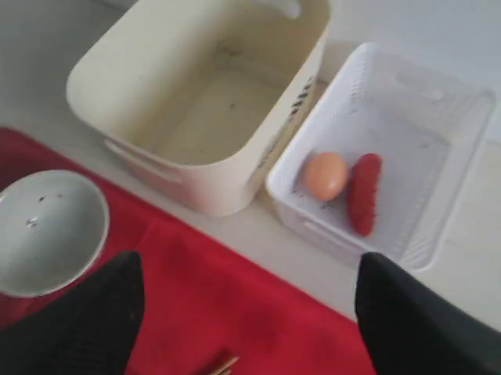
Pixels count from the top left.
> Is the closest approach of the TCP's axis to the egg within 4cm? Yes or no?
no
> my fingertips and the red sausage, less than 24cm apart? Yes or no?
no
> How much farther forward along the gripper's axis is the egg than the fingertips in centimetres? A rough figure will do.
27cm ahead.
